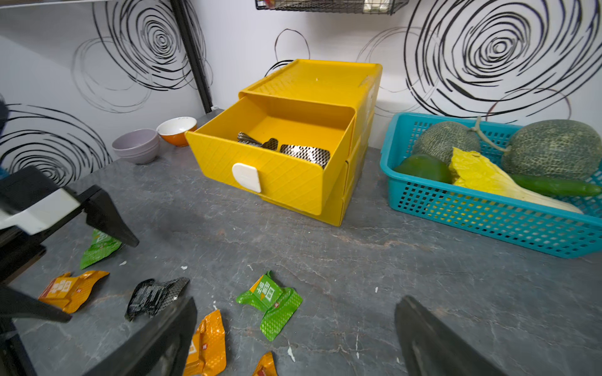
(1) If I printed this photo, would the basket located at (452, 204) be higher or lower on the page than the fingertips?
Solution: higher
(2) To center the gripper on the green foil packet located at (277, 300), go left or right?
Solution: left
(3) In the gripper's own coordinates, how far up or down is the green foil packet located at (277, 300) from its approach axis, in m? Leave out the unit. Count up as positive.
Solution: -0.184
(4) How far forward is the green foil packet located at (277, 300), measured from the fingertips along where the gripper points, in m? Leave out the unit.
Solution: 0.139
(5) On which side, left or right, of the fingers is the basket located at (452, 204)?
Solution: right
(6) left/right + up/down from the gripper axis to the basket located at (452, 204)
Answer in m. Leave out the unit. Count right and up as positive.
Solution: (0.265, -0.095)
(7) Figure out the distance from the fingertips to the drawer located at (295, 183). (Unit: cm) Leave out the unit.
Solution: 14.0
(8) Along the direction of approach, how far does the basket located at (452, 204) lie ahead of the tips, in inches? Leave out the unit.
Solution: 9.7
